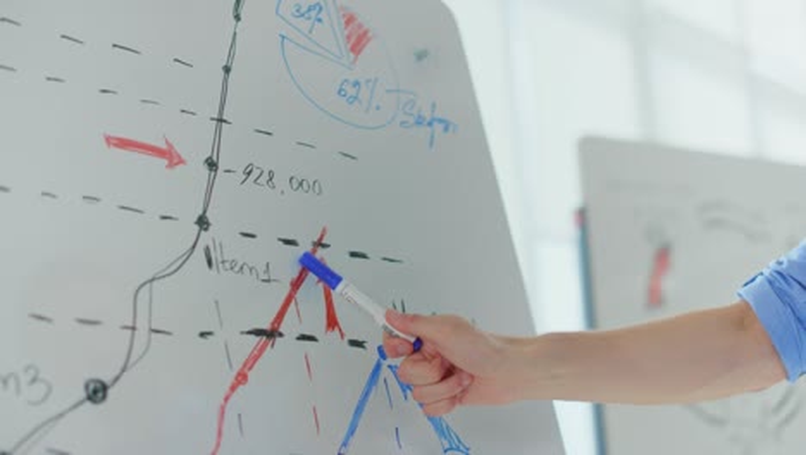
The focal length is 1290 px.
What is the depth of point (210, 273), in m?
1.027
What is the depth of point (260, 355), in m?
1.041
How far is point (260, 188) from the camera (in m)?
1.073
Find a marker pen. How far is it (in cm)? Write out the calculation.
Pixel: (353, 295)
Edges: (302, 255), (421, 347)
Apparent size = √((421 − 302)² + (347 − 255)²) = 150 px
Physical size ≈ 12.5 cm
Distance = focal length × physical size ÷ apparent size = 1290 × 12.5 ÷ 150 = 107.5 cm
